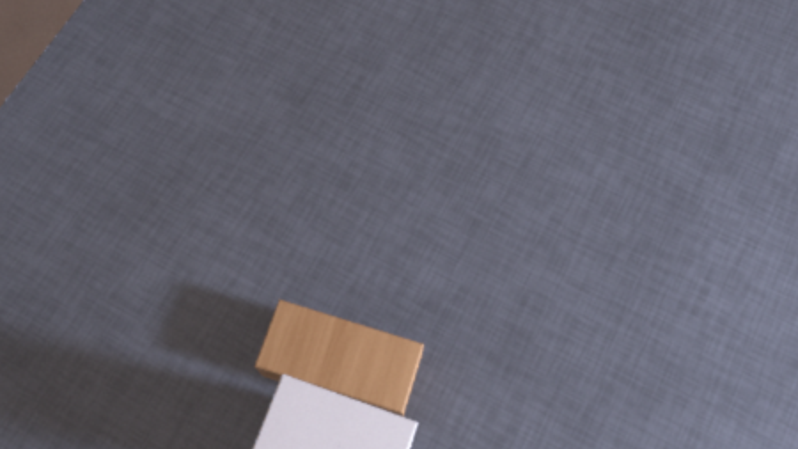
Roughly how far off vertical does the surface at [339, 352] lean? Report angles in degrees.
90
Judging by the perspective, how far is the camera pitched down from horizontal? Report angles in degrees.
70
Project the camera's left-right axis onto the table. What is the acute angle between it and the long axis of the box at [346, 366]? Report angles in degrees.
17
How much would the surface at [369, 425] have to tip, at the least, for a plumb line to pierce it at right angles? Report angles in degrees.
0
